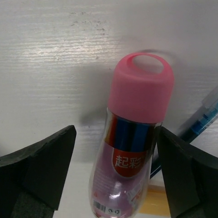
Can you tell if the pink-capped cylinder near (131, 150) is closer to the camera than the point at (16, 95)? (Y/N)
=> Y
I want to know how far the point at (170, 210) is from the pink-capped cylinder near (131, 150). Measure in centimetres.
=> about 4.4 centimetres
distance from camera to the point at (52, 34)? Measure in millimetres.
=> about 141 millimetres
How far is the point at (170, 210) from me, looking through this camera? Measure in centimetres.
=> about 10.7 centimetres
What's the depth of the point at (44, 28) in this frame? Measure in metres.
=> about 0.140 metres
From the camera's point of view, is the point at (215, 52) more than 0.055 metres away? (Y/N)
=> Y
